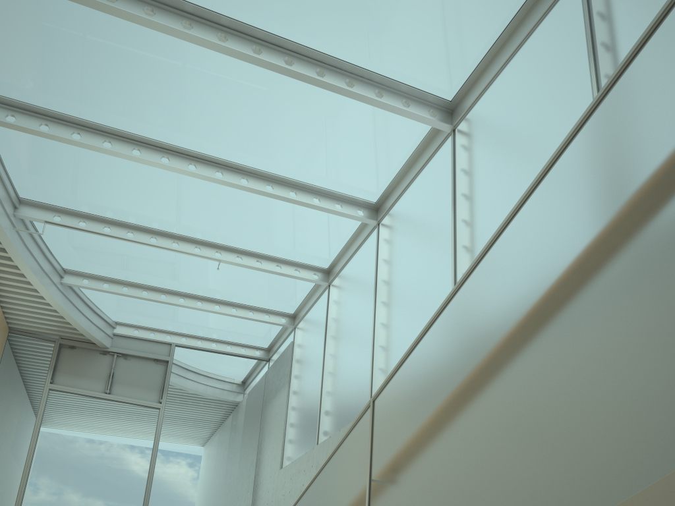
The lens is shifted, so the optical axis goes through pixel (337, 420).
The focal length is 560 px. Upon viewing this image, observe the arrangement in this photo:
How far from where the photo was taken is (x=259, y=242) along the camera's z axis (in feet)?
26.3

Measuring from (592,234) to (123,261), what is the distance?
8.44 metres

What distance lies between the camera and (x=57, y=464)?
31.6 ft

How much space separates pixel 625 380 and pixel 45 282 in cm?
891

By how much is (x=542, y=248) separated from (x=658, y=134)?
14.4 inches

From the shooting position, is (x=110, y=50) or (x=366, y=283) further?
(x=366, y=283)

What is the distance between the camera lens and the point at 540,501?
135 centimetres

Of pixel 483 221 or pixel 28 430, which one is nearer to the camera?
pixel 483 221

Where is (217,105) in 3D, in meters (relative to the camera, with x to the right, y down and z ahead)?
(-1.22, -3.20, 5.69)

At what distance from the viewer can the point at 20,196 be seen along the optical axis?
7112mm

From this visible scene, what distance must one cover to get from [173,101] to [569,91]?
3787mm

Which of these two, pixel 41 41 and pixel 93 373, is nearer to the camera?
pixel 41 41

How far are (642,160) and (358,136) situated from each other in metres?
5.46

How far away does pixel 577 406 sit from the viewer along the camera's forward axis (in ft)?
4.23

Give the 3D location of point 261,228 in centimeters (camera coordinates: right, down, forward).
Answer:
(-105, -263, 770)

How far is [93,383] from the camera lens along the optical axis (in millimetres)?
10290

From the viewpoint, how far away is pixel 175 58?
5168 mm

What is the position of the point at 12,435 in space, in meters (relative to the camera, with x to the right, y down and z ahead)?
(-5.52, 0.26, 9.50)

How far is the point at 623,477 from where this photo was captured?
114 cm

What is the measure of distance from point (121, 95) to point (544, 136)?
4106 millimetres

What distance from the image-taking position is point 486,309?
67.1 inches

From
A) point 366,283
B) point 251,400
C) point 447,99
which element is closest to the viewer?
point 447,99

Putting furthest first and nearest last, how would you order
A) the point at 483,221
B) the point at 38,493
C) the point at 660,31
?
the point at 38,493 → the point at 483,221 → the point at 660,31
